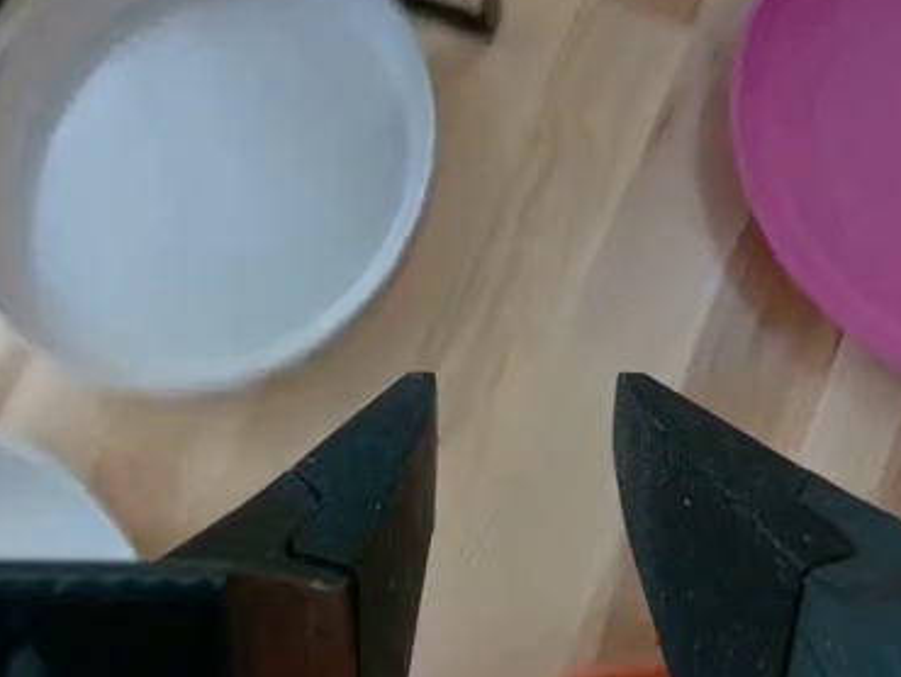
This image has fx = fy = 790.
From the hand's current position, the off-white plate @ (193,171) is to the left.
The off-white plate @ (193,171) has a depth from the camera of 311mm.
